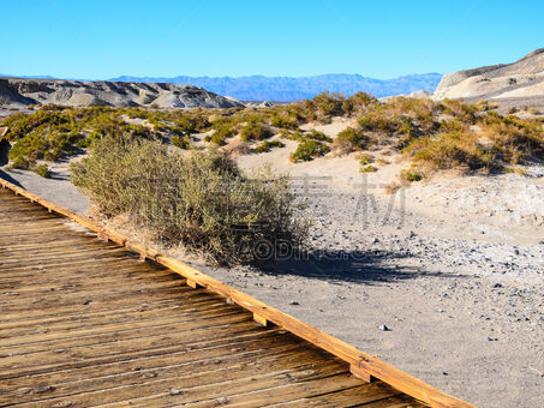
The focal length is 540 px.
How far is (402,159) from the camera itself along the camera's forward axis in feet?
52.2

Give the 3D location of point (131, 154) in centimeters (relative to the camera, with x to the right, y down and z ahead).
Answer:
(-241, -85, 923)

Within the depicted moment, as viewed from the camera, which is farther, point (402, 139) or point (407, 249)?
point (402, 139)

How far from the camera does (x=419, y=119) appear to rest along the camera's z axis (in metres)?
18.9

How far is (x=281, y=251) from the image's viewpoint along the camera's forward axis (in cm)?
812

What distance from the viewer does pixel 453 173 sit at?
1391 centimetres

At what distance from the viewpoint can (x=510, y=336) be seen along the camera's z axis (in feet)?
17.6

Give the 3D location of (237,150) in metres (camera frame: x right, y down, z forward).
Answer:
(-1.29, -1.96, 19.96)

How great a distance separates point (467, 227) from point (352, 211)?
103 inches

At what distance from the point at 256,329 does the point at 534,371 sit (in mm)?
2411

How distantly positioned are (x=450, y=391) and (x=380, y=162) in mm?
12561

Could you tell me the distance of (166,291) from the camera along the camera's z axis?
17.4ft

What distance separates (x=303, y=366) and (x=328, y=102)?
19.5m

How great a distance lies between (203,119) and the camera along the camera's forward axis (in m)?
27.4

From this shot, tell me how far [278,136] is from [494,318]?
1583 centimetres

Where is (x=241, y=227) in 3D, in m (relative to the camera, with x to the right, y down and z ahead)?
(-0.43, 0.34, 7.64)

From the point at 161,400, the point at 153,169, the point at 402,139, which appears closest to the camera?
the point at 161,400

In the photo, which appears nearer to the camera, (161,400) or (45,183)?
(161,400)

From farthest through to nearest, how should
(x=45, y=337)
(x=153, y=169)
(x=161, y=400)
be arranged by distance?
1. (x=153, y=169)
2. (x=45, y=337)
3. (x=161, y=400)

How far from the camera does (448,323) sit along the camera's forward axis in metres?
5.70

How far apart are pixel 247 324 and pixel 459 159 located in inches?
444

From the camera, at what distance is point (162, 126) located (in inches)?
954
